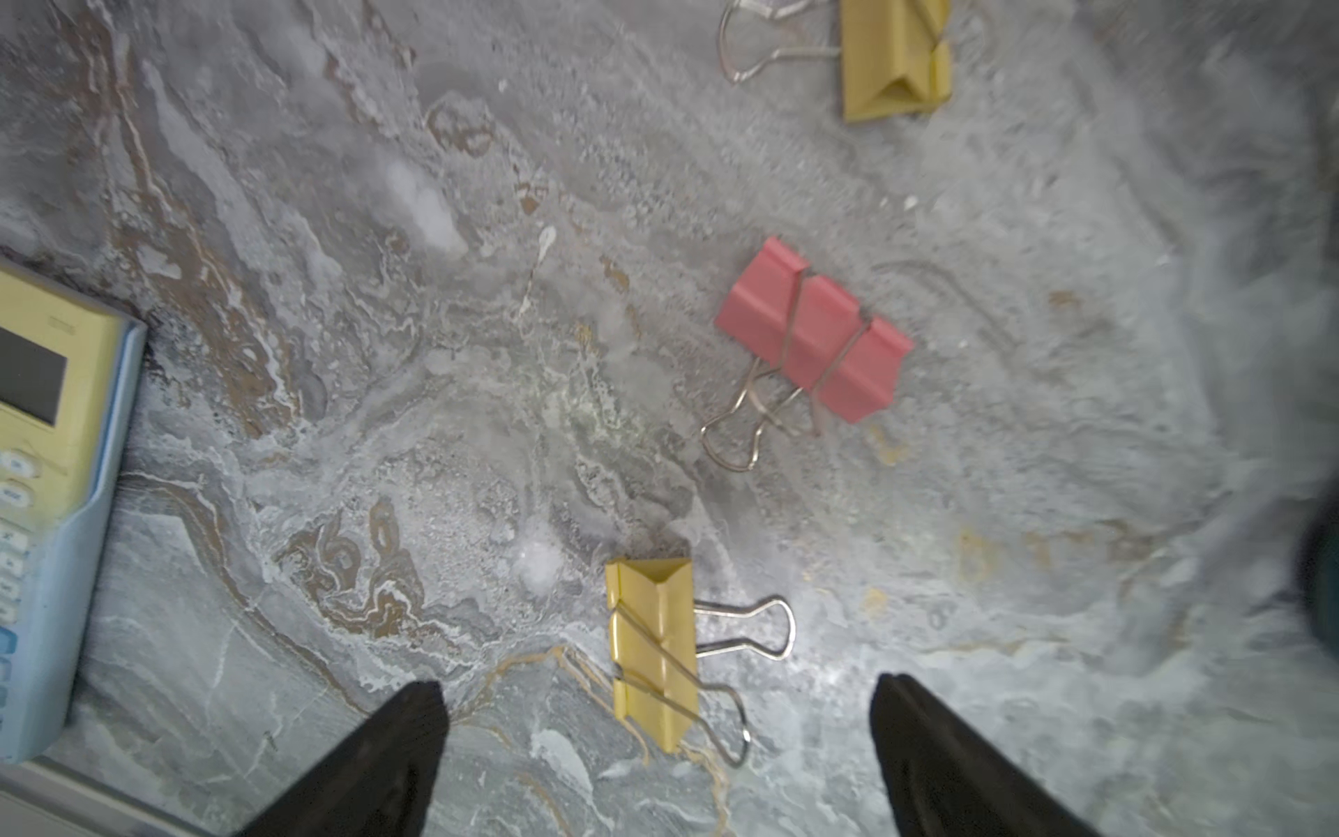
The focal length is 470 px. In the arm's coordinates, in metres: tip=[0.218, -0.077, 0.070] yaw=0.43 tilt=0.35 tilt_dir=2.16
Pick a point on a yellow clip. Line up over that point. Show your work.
Yellow clip: pixel (653, 652)
Where the gripper would land: (666, 597)
Gap right in the image ≈ -0.004 m
Gap up in the image ≈ -0.017 m
Image right, in the arm's axes = (cos(yaw), sin(yaw)) = (cos(0.43), sin(0.43)) = (0.909, 0.417)
Image up, in the arm's axes = (-sin(yaw), cos(yaw)) = (-0.417, 0.909)
Move = gap right × image right + gap up × image up = -0.004 × (0.909, 0.417) + (-0.017) × (-0.417, 0.909) = (0.003, -0.017) m
New position = tip + move = (0.218, -0.077) + (0.003, -0.017) = (0.221, -0.094) m
Length of the move = √(0.003² + (-0.017)²) = 0.017 m
Lined up to begin with (within 0.02 m)? 0.017 < 0.02, so yes
